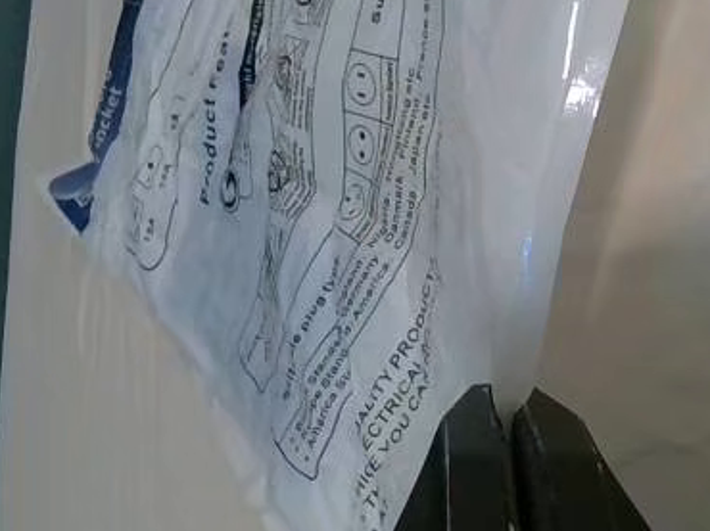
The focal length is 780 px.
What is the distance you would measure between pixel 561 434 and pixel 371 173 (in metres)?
0.072

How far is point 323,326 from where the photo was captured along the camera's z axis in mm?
147

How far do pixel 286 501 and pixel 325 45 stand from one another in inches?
3.48

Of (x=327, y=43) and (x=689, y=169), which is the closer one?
(x=689, y=169)

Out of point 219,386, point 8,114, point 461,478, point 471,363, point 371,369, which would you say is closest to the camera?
point 461,478

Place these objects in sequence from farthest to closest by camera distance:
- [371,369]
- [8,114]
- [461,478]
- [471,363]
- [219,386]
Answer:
1. [8,114]
2. [219,386]
3. [371,369]
4. [471,363]
5. [461,478]

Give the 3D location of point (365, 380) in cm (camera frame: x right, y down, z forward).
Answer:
(0.2, 1.9, 13.1)

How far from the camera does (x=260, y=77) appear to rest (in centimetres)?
18.3

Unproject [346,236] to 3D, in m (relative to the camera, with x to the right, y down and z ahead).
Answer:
(-0.001, -0.005, 0.145)

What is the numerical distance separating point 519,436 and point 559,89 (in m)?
0.044

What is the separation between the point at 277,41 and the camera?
17.6 cm

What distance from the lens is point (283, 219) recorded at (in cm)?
16.9

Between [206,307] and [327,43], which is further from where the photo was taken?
[206,307]

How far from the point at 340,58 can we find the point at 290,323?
0.173 ft

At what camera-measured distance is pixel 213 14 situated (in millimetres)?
211

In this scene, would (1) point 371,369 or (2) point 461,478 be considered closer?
(2) point 461,478

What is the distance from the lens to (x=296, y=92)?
16.4cm

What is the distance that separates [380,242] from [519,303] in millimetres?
45

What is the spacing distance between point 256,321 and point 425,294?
6.8 centimetres

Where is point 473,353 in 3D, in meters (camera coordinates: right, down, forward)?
(0.015, 0.012, 0.101)

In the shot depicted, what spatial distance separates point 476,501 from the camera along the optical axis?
75mm

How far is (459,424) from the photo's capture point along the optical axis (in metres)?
0.086

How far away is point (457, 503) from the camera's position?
0.246 ft
